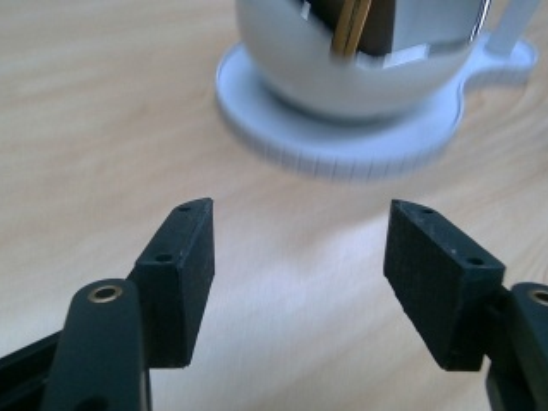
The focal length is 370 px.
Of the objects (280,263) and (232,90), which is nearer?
(280,263)

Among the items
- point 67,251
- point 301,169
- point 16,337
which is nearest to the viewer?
point 16,337

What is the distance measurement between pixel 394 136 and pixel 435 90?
0.111ft

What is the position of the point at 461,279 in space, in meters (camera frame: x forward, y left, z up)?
(0.071, -0.035, -0.014)

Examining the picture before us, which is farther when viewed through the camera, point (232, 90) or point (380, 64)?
point (232, 90)

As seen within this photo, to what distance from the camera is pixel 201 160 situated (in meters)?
0.222

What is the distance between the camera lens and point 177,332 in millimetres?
73

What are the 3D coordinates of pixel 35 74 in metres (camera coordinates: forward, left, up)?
(0.268, 0.177, 0.097)

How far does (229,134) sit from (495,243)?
0.163 metres

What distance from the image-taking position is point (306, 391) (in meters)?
0.144

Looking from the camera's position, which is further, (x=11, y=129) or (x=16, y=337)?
(x=11, y=129)

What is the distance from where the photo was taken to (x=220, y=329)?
0.515ft

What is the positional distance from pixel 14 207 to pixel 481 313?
214 mm

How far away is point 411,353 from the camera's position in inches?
6.12

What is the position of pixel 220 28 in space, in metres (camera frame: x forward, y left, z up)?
(0.330, 0.048, 0.158)

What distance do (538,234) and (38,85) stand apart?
1.086 feet

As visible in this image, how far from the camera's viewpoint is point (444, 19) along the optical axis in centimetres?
18.1

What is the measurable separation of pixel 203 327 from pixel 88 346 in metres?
0.109

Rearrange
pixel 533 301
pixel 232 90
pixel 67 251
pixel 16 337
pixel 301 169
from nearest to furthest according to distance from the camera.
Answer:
1. pixel 533 301
2. pixel 16 337
3. pixel 67 251
4. pixel 301 169
5. pixel 232 90

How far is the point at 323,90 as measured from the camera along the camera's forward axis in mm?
194

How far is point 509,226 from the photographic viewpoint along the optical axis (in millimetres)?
203

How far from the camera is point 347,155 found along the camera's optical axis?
0.693 feet

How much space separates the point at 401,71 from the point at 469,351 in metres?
0.141
